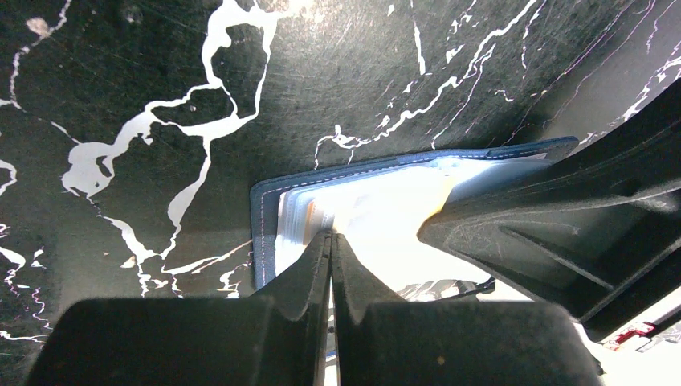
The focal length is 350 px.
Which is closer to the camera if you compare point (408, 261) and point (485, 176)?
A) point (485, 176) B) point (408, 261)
A) point (485, 176)
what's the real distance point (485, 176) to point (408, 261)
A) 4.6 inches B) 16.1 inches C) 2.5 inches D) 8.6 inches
C) 2.5 inches
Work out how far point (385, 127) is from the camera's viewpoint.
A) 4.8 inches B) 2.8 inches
A) 4.8 inches
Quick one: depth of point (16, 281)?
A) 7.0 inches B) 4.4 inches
B) 4.4 inches
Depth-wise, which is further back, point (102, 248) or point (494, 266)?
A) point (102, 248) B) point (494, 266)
B) point (494, 266)
